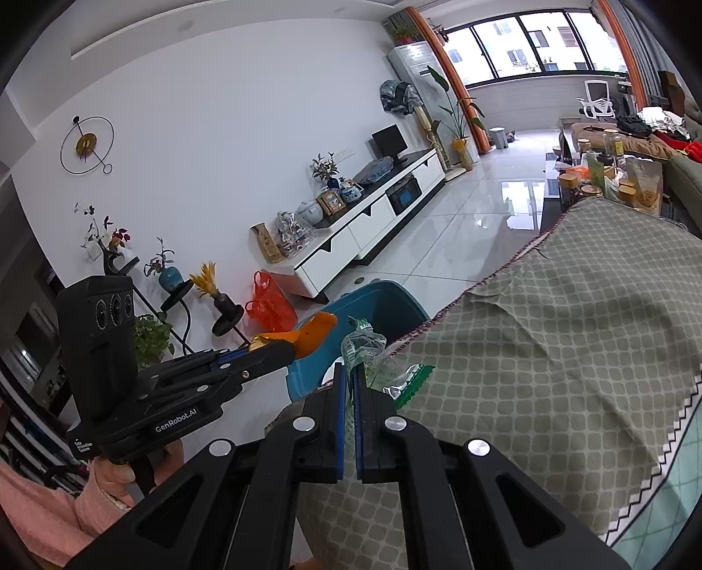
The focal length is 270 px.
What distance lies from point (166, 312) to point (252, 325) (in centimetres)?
56.7

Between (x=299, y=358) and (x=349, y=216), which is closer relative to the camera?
(x=299, y=358)

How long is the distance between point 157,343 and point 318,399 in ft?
4.66

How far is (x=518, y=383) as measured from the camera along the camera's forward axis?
14.0cm

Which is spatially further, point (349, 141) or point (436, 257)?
point (349, 141)

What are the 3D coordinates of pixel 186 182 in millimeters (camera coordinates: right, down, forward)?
(-962, -717, 1287)

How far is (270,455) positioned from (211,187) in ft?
5.70

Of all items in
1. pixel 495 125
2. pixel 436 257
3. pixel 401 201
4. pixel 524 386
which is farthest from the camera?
pixel 495 125

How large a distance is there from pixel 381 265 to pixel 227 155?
1.28 meters

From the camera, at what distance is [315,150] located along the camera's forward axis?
185.2cm

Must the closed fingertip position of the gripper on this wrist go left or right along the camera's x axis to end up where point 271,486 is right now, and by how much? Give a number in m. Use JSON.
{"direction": "left", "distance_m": 0.019}

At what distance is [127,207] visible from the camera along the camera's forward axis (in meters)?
1.06

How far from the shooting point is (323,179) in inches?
75.67

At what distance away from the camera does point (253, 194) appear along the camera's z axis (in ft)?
5.24

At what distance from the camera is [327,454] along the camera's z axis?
6.8cm

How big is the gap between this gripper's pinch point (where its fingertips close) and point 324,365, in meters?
0.34

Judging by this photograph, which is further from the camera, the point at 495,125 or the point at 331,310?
the point at 495,125

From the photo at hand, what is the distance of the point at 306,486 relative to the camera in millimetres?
156

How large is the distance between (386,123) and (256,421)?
283.2cm

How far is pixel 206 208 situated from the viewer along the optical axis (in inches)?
55.38

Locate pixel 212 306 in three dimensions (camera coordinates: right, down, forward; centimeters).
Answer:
(-81.7, 2.6, 149.2)

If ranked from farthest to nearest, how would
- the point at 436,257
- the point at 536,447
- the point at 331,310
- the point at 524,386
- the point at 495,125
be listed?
the point at 495,125 > the point at 436,257 > the point at 331,310 > the point at 524,386 > the point at 536,447

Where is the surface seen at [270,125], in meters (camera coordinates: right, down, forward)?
(-0.547, -1.267, 1.580)

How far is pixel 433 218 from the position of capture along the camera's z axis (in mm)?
2023

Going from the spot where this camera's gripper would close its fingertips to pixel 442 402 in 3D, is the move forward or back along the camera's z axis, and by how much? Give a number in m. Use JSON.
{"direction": "forward", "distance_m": 0.029}

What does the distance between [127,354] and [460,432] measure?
8.75 inches

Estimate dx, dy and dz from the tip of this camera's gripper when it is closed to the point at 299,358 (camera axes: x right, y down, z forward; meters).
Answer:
(-0.037, 0.006, 0.069)
